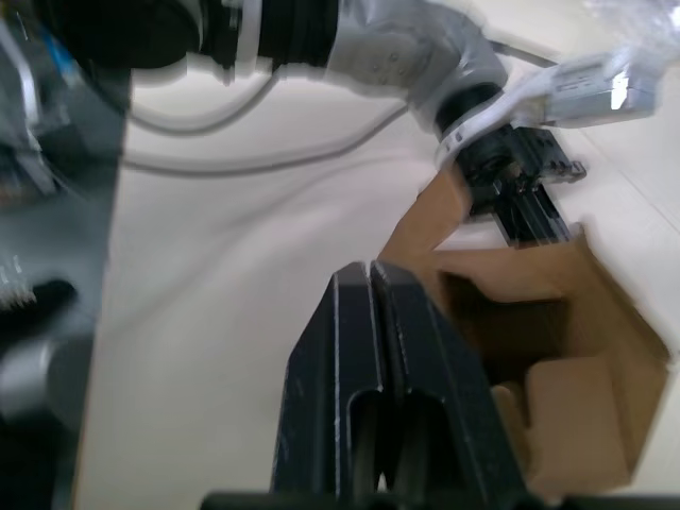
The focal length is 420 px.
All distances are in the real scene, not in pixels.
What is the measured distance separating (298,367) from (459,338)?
0.026m

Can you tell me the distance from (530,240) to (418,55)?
0.396 feet

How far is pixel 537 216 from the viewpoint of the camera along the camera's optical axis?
8.95 inches

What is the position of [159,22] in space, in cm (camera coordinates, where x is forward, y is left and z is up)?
(19.3, 8.6, 10.8)

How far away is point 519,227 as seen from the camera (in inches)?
9.16

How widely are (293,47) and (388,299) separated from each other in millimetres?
190

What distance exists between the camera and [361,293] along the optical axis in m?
0.076

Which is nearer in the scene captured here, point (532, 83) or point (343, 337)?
point (343, 337)

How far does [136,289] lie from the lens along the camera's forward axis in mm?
237

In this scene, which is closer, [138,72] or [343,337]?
[343,337]

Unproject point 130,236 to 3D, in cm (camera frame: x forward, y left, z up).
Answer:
(26.1, 13.4, 1.1)

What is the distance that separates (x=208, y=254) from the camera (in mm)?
249

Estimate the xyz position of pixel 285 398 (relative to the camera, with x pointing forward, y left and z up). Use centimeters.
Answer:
(6.1, 0.8, -2.2)

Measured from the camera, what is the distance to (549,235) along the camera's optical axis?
22.0cm

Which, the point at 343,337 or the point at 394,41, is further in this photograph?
the point at 394,41

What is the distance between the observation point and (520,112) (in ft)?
0.708

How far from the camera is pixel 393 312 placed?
0.236 ft

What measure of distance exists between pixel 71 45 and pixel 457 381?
230mm

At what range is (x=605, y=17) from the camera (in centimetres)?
42.3

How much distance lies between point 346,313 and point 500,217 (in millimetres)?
196
